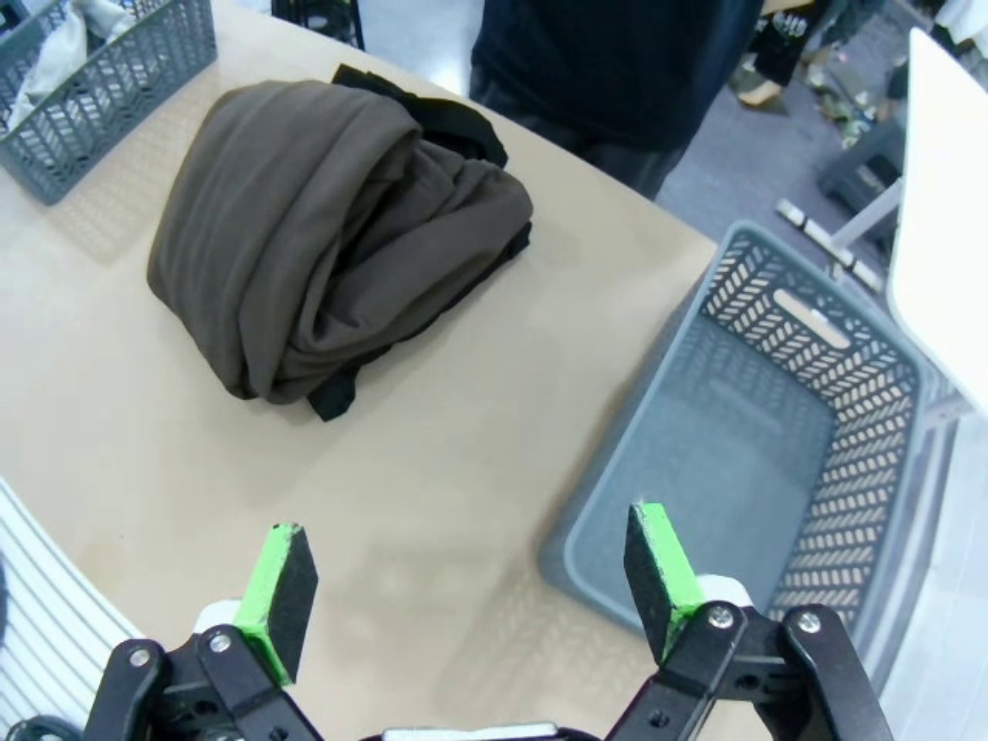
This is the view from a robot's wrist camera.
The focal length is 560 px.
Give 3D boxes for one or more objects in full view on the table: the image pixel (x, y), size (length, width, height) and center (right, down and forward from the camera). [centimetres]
1. dark brown folded cloth: [307, 230]; [28.0, 20.2, 18.4]; [-13.2, -8.2, 37.4] cm
2. gray plastic basket: [772, 417]; [31.3, 24.2, 12.8]; [19.8, 7.2, 39.7] cm

